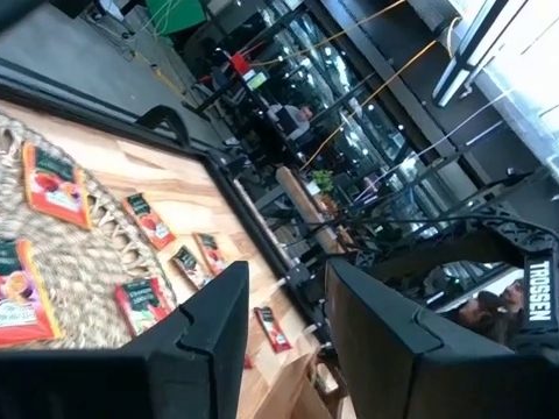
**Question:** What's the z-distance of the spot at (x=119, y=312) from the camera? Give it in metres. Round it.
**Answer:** Estimated at 0.31 m.

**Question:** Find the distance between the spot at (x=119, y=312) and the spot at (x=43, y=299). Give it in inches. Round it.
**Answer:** They're about 3 in apart.

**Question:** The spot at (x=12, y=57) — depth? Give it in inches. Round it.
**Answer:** 77 in or so.

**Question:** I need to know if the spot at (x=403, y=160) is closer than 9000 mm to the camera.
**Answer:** Yep

